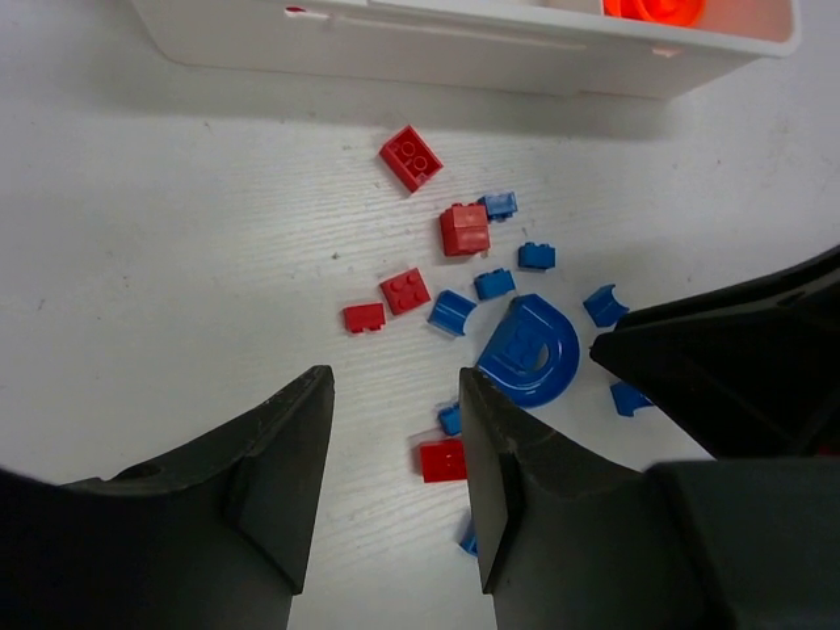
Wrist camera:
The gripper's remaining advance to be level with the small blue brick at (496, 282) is 0.08 meters.
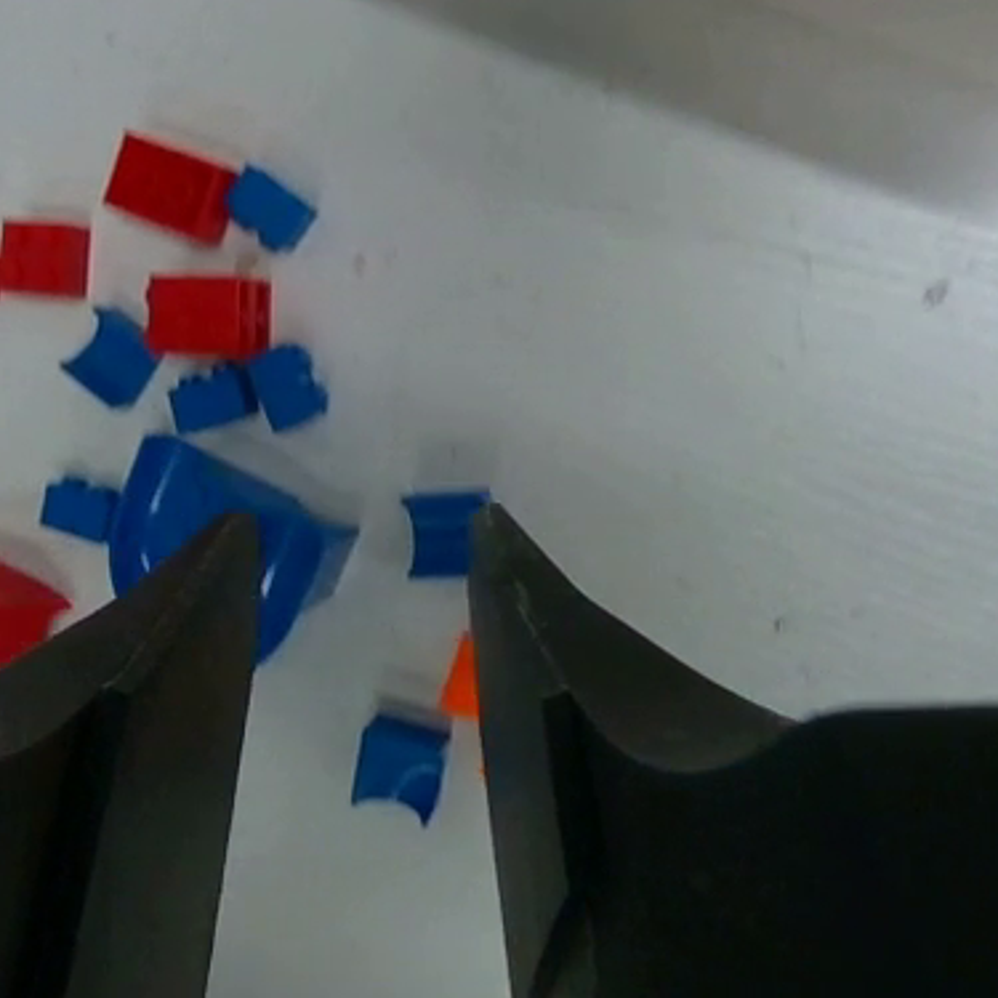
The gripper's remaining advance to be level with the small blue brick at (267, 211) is 0.08 meters.
